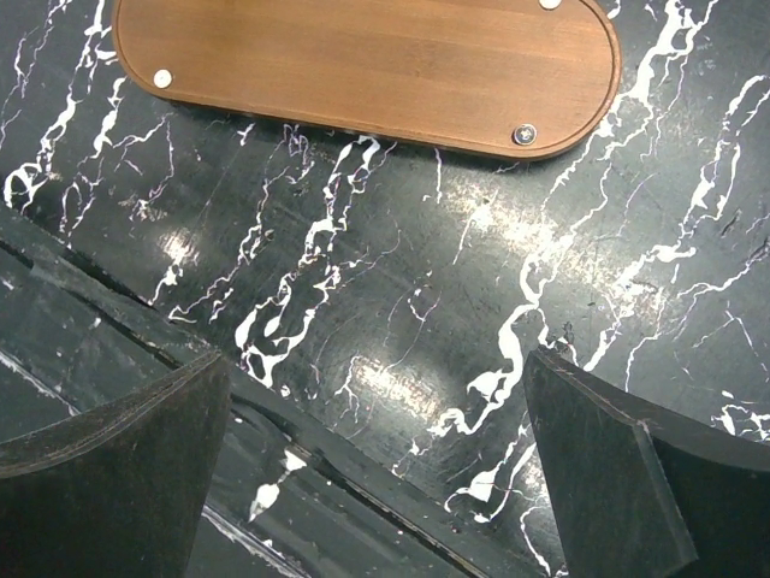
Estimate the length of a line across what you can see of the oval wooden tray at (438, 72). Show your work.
Physical size ≈ 28.7 cm
Edge pixels: (134, 79), (619, 79)
Apparent size = 619 - 134 = 485 px
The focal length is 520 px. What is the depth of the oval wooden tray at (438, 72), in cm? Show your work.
Depth = focal length * physical size / apparent size = 520 * 28.7 / 485 = 30.8 cm
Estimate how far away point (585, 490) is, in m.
0.106
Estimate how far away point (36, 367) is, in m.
0.367
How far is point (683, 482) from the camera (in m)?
0.071
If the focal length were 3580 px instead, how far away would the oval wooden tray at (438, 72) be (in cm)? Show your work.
Depth = focal length * physical size / apparent size = 3580 * 28.7 / 485 = 211.8 cm
